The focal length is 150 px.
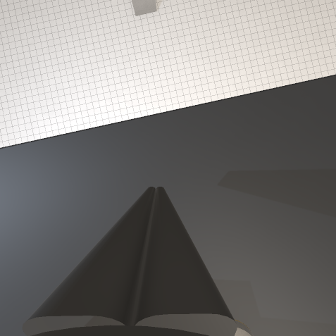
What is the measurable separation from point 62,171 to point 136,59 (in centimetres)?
97.2

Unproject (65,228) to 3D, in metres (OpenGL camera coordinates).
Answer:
(-0.101, -0.059, -0.154)

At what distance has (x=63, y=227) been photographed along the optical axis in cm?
15.5

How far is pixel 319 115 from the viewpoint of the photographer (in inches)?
5.59

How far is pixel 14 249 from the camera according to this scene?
0.157 metres

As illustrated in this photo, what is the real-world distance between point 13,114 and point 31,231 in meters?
1.159

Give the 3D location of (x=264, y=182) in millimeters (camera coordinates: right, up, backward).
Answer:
(94, -14, -146)

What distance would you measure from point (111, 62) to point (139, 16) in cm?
32.1

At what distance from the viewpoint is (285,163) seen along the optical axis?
0.144 meters

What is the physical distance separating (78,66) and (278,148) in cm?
114.5

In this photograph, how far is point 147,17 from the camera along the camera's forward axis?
867 mm

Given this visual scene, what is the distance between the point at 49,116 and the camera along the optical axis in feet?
2.969

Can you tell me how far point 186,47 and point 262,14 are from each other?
0.485 meters

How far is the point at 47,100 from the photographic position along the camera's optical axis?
903 mm

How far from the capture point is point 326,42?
830mm

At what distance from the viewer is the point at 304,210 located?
14.5cm

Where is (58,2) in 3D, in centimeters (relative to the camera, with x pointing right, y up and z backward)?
(-65.4, 100.1, -88.6)

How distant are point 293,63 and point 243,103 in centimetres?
110.2
